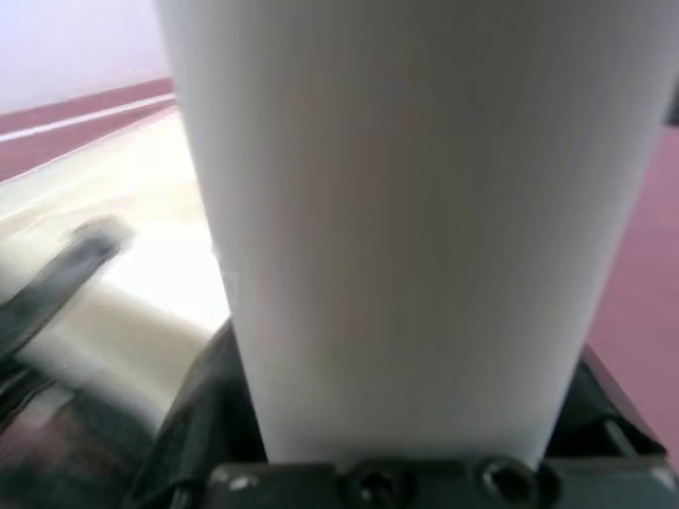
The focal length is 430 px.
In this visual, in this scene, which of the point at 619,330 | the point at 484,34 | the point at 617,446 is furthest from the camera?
the point at 619,330

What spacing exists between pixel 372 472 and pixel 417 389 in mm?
13

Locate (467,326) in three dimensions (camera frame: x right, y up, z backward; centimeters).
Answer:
(1.6, -1.0, -5.4)

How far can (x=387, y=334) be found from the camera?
56 millimetres

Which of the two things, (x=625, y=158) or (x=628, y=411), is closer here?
(x=625, y=158)

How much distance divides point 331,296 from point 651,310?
23.9cm

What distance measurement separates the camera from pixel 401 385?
0.198ft

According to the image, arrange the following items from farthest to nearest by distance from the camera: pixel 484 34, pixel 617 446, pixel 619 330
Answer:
1. pixel 619 330
2. pixel 617 446
3. pixel 484 34

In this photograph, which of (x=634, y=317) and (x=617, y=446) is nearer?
(x=617, y=446)

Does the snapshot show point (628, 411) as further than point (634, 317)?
No

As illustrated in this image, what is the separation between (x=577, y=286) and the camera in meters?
0.054

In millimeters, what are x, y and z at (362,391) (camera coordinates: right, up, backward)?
(3, -21, -62)

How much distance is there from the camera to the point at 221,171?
0.052 metres

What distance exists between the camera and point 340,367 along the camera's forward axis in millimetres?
60

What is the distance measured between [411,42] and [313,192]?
0.70 inches

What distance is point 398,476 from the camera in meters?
0.059

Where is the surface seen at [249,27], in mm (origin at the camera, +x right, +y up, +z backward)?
(-9, 21, -40)

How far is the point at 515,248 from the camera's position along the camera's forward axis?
0.049 m

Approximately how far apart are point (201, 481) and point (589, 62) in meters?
0.072

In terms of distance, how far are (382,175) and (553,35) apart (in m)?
0.020

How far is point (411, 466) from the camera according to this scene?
0.200ft

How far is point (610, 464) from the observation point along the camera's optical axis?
0.060m

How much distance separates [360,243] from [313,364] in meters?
0.022
